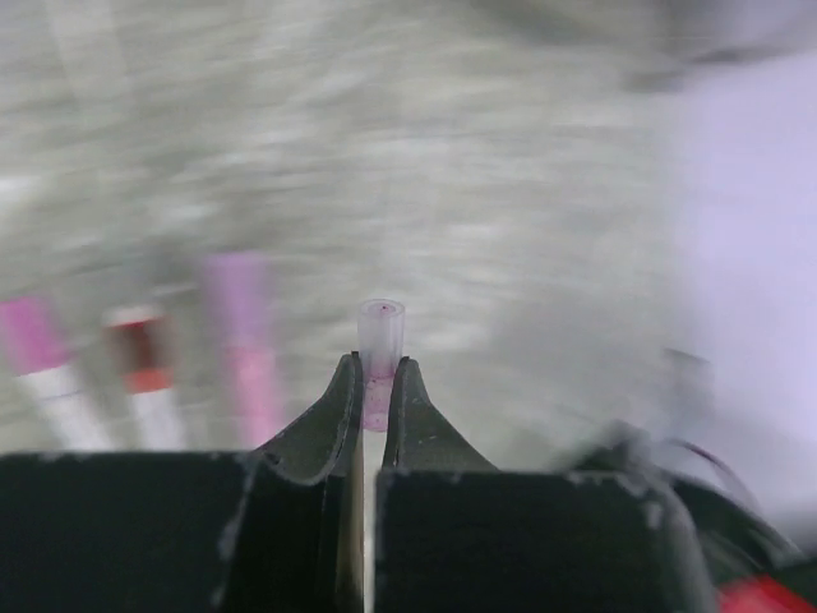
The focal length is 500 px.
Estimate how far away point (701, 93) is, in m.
0.592
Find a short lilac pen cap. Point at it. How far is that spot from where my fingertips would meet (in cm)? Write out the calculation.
Where the fingertips would meet: pixel (386, 369), depth ≈ 14.9 cm
Short lilac pen cap: pixel (381, 318), depth ≈ 13.2 cm
Forward = object depth − fingertip depth = 13.2 − 14.9 = -1.7 cm
Right of the fingertips ≈ -0.1 cm
Down from the fingertips ≈ -1.5 cm
Straight-line distance = √(forward² + right² + down²) = √((-1.7)² + (-0.1)² + (-1.5)²) = 2.3 cm
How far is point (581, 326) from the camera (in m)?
0.522
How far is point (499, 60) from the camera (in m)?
0.401
